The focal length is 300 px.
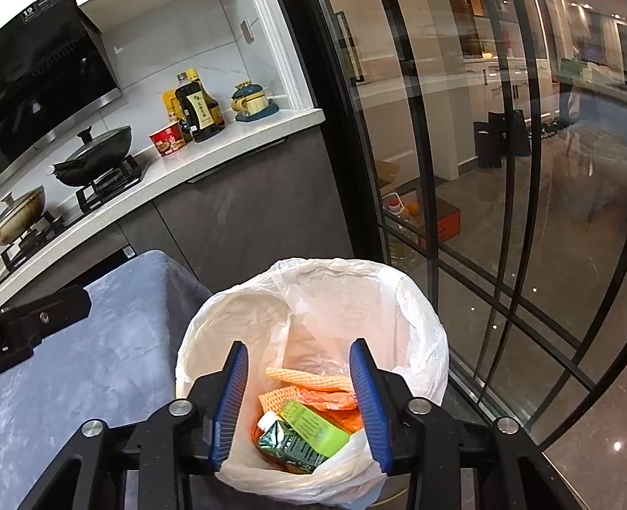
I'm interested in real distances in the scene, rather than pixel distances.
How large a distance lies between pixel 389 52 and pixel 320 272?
1.607 ft

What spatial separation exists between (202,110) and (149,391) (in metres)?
0.943

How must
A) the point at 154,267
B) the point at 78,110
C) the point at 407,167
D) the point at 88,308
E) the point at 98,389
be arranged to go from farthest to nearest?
1. the point at 78,110
2. the point at 407,167
3. the point at 154,267
4. the point at 98,389
5. the point at 88,308

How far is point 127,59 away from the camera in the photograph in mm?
892

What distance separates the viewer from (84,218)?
0.695 m

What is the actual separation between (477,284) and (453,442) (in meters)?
0.653

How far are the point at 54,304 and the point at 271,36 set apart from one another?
0.918m

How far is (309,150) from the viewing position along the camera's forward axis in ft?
2.779

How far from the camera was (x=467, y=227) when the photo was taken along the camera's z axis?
578 mm

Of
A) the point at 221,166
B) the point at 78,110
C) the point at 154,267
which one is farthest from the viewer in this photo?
the point at 78,110

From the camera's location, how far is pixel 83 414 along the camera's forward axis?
0.759 ft

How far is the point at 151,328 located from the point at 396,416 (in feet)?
1.104

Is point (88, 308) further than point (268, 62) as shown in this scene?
No

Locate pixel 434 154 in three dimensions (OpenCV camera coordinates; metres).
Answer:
(0.247, -0.207, 0.563)

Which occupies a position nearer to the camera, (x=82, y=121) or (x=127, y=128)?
(x=127, y=128)

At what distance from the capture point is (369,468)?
0.164 meters

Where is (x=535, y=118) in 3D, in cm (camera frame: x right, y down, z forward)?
(31.6, -19.8, 31.4)

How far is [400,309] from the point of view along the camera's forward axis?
0.928ft

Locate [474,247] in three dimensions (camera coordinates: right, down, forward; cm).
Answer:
(34.2, -1.9, 58.6)

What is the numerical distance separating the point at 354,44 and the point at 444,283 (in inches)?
25.13

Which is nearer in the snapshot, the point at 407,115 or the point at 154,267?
the point at 154,267

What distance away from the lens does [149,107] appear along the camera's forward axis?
3.400 ft

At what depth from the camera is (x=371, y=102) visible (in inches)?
26.23
